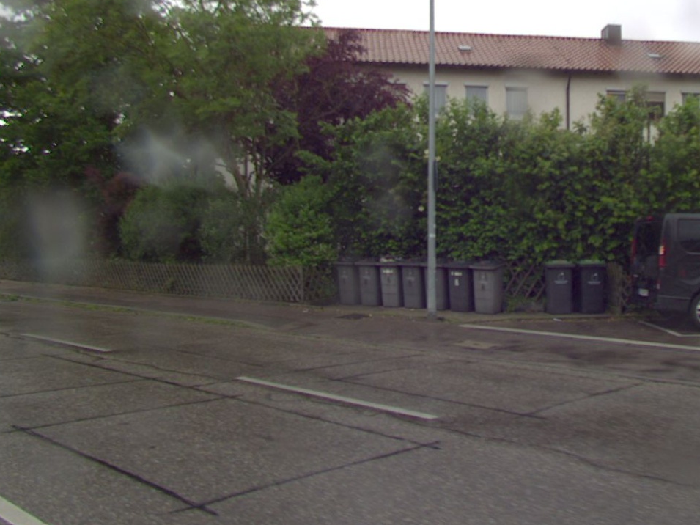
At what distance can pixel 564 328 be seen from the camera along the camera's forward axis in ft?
40.9

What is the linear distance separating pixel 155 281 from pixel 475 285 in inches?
392

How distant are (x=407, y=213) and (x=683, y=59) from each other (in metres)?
25.3

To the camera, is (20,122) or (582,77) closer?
(20,122)

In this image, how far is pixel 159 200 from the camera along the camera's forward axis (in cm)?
2103

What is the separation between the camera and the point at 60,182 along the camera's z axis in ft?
79.9

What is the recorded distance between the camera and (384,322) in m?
14.1

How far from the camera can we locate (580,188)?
14.2 metres

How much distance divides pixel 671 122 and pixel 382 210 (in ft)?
22.6

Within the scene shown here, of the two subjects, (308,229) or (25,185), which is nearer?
(308,229)

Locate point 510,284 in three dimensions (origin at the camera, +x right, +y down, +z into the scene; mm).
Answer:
(3354, 442, 14978)

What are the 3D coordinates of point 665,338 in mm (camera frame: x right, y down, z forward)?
(5030, 1201, 11177)

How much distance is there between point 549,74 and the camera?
32.6 metres

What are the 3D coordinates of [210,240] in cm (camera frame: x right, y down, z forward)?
(-353, -57, 1985)

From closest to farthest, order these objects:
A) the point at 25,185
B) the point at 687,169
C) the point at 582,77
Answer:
the point at 687,169 → the point at 25,185 → the point at 582,77

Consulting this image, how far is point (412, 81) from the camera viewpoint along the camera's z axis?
3262 centimetres

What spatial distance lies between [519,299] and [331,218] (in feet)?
16.2

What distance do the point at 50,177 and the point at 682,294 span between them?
65.3ft

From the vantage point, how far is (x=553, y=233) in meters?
14.5

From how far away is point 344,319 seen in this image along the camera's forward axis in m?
14.6

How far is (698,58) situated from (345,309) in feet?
90.8

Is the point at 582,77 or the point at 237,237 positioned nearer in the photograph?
the point at 237,237

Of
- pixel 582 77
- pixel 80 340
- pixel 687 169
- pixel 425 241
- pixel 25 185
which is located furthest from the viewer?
pixel 582 77
